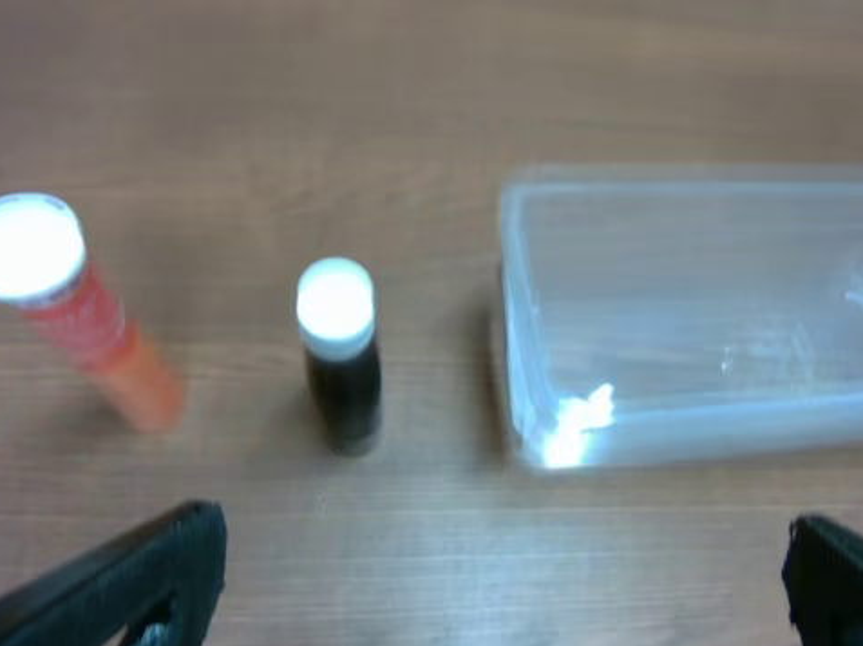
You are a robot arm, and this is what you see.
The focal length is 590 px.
> Which side of the image is free of the container at (x=760, y=308), left or right?
A. left
B. right
A. left
> Which side edge, left or right, would the orange bottle at (x=28, y=270) leave the frame through if it took the shortest horizontal path out?
A. left
B. right
A. left
